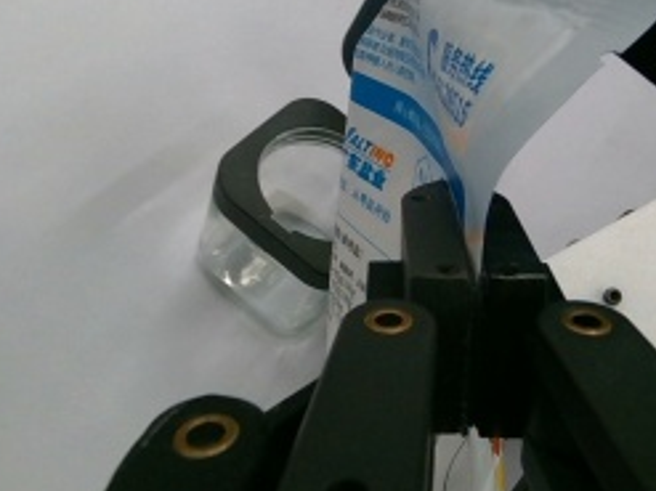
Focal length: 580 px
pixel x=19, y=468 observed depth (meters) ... 0.24
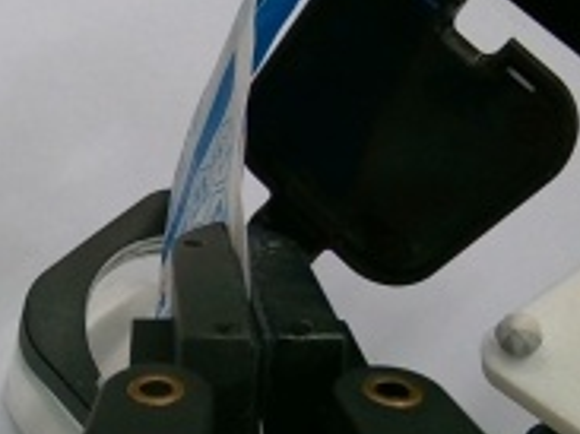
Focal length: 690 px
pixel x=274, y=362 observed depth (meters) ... 0.08
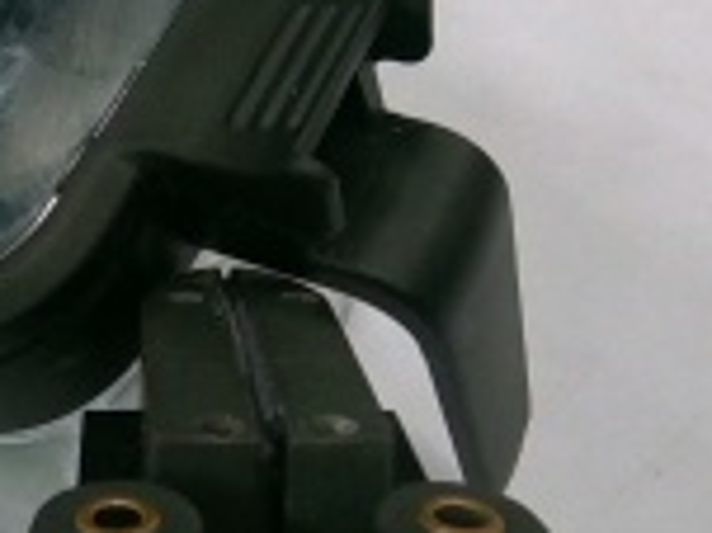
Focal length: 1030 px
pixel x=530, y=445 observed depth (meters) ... 0.16
